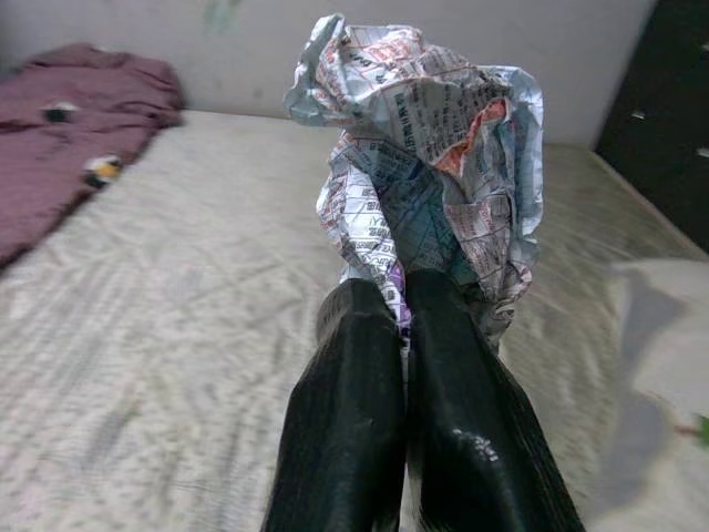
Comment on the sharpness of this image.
The image is somewhat soft, with the surface on the left looking smeared by motion blur.
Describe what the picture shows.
Two black gripper fingers hold up a crumpled piece of printed newspaper over a light mottled surface, with a bunched purple cloth at the left and a dark piece of furniture at the right.
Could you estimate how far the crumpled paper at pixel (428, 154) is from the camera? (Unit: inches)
3.8
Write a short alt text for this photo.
Black gripper fingers holding a crumpled sheet of newspaper above a pale patterned surface.
